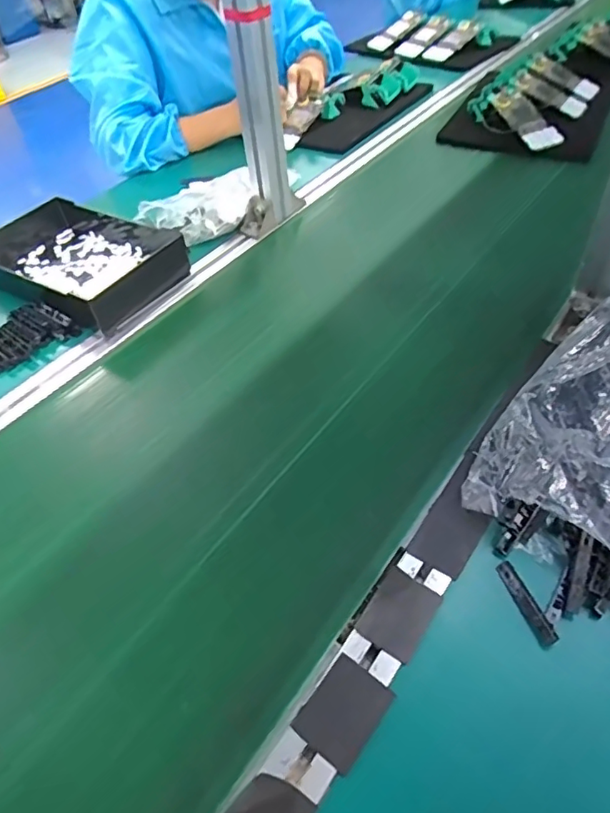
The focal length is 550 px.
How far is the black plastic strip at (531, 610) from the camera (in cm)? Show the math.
Edge pixels: (502, 561), (553, 645)
Real size ≈ 7.3 cm
Size in pixels = sqrt((553 - 502)^2 + (645 - 561)^2) = 98 px
Distance from the camera = focal length * real size / size in pixels = 550 * 7.3 / 98 = 41.0 cm
